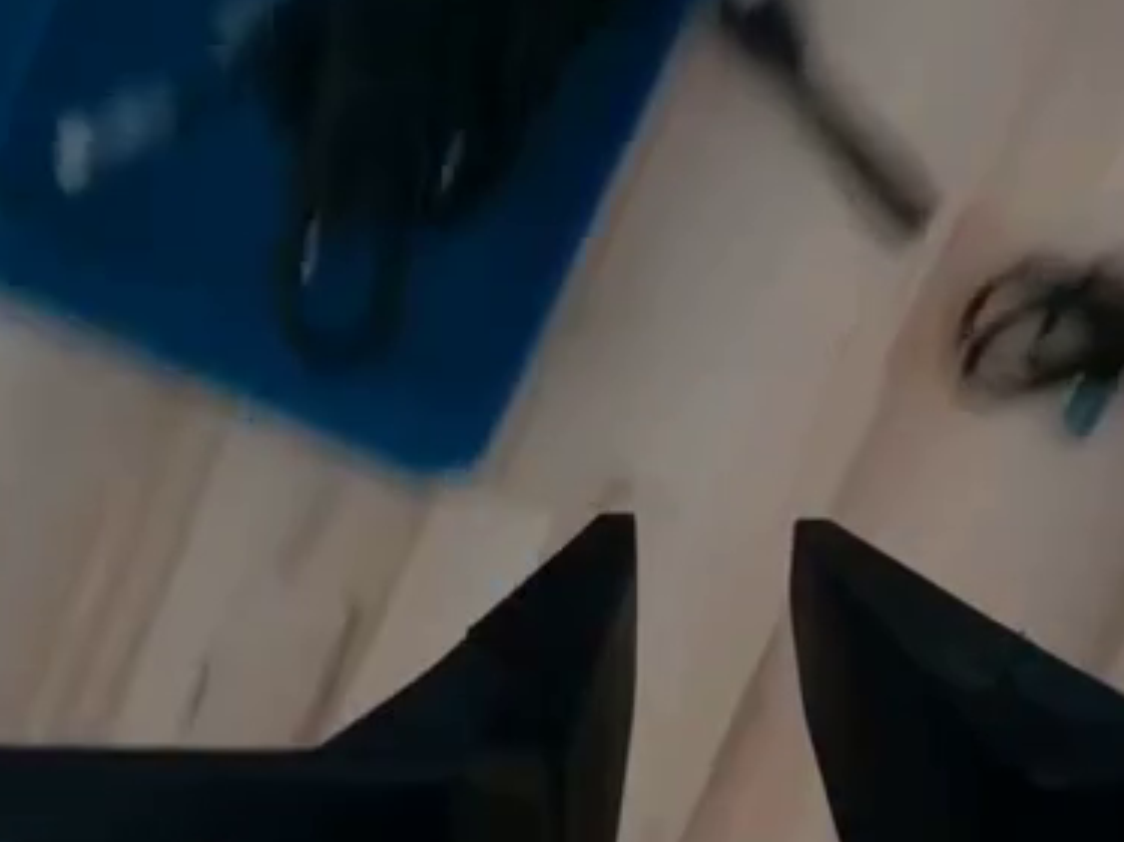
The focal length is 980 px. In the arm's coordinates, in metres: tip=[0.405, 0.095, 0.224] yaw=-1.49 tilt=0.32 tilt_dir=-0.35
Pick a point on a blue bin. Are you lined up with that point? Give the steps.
Blue bin: pixel (22, 7)
Where the gripper would land: (581, 417)
Offset right in the image ≈ -0.172 m
Offset up in the image ≈ 0.129 m
Image right, in the arm's axes = (cos(yaw), sin(yaw)) = (cos(-1.49), sin(-1.49)) = (0.081, -0.997)
Image up, in the arm's axes = (-sin(yaw), cos(yaw)) = (0.997, 0.081)
Move = offset right × image right + offset up × image up = -0.172 × (0.081, -0.997) + 0.129 × (0.997, 0.081) = (0.115, 0.182) m
Target = tip + move = (0.405, 0.095) + (0.115, 0.182) = (0.520, 0.277) m
Length of the move = √(0.115² + 0.182²) = 0.215 m
Lined up (within 0.02 m)? 0.215 ≥ 0.02, so no
